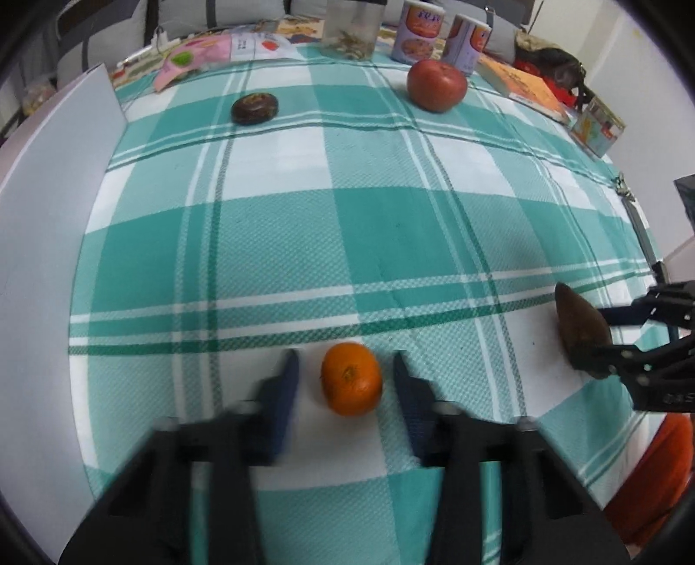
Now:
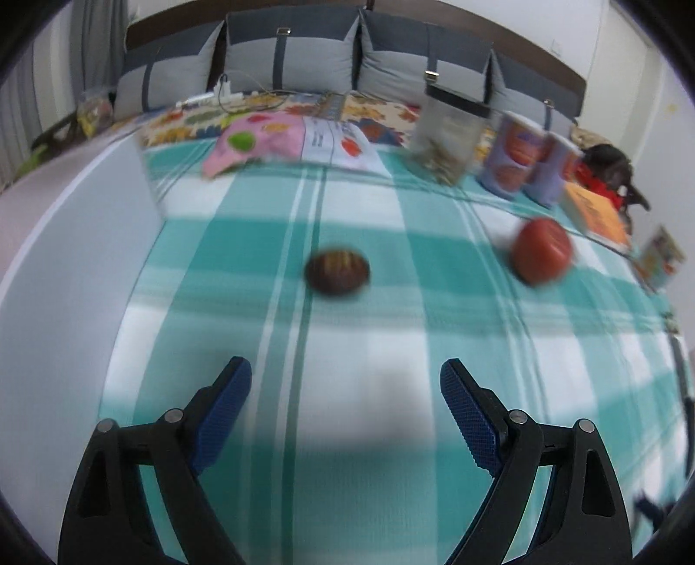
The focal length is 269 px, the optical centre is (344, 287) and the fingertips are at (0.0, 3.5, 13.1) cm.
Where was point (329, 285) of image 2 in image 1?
[247, 114]
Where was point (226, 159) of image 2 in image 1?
[171, 73]
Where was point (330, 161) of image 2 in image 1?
[253, 56]
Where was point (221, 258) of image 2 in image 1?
[172, 128]
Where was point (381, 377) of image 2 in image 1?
[287, 158]
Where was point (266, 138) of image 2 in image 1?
[201, 52]
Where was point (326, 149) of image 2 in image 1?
[249, 49]
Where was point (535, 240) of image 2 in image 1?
[421, 73]
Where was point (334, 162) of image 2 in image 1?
[257, 57]
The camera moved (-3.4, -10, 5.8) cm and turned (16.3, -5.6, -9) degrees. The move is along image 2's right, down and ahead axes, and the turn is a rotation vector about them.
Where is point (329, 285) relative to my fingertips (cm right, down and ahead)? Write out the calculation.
Match in image 1: (247, 114)
Lens distortion: too large to triangulate
Estimated depth ≈ 17.2 cm
Right of the camera = (x - centre x) · depth / focal length = (329 - 344) · 17.2 / 269 = -1.0 cm
Down from the camera = (y - centre y) · depth / focal length = (285 - 287) · 17.2 / 269 = -0.1 cm
From the fingertips = (right, down, depth) - fingertips = (-1.0, -0.1, 17.2) - (0.0, 3.5, 13.1) = (-1.0, -3.6, 4.1) cm
Between the fingers? no
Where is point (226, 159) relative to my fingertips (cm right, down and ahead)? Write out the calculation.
Match in image 1: (171, 73)
Lens distortion: too large to triangulate
Estimated depth ≈ 25.1 cm
Right of the camera ≈ -12.9 cm
Down from the camera ≈ -14.1 cm
From the fingertips = (right, down, depth) - fingertips = (-12.9, -14.1, 25.1) - (0.0, 3.5, 13.1) = (-12.9, -17.6, 12.0) cm
Between the fingers? no
